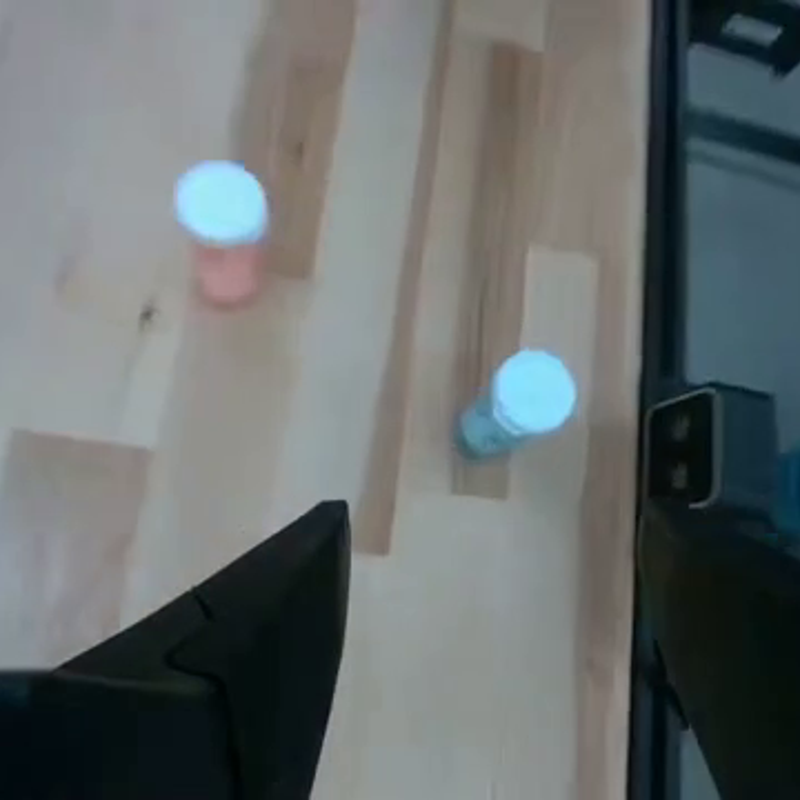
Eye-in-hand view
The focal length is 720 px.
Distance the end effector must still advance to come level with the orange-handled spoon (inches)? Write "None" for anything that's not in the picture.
None
